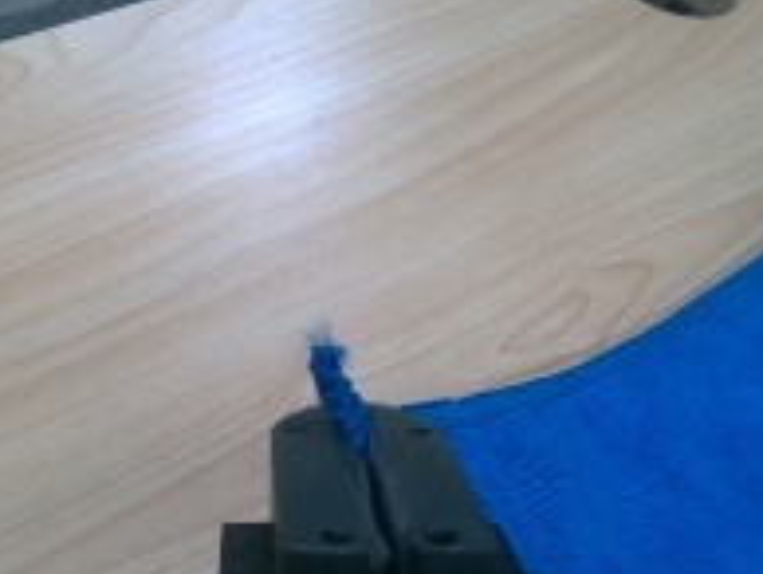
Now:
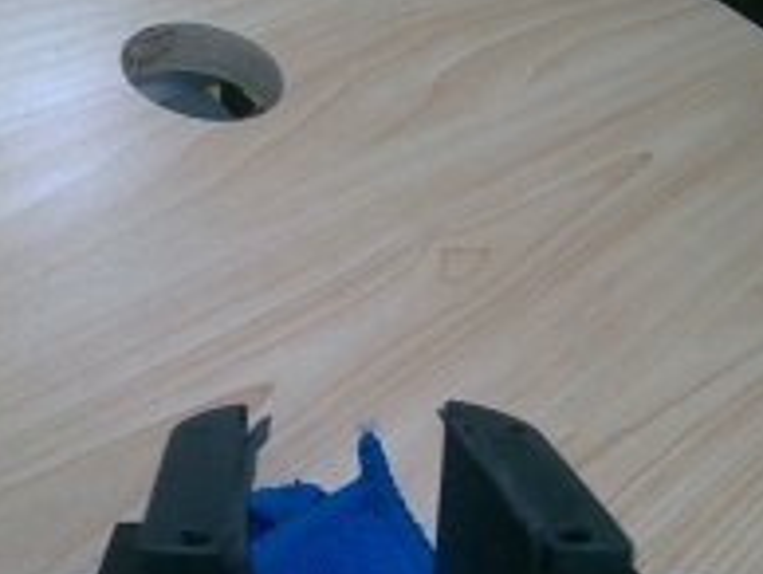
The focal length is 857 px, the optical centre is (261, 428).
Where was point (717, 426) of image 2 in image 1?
out of view
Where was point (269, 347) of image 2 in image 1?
out of view
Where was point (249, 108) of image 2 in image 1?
[708, 12]
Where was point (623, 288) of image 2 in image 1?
out of view
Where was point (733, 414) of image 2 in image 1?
out of view
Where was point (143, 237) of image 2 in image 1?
[678, 93]
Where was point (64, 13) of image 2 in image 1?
out of view
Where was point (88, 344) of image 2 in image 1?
[668, 156]
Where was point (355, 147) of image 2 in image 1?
out of view
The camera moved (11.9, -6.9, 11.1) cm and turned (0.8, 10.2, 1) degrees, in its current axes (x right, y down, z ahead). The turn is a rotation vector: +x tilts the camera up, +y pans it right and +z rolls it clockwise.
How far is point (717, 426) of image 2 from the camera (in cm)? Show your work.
Same point in image 1: out of view, so can't triangulate
Estimated depth ≈ 21.6 cm
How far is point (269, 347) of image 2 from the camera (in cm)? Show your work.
Same point in image 1: out of view, so can't triangulate
Estimated depth ≈ 20.0 cm
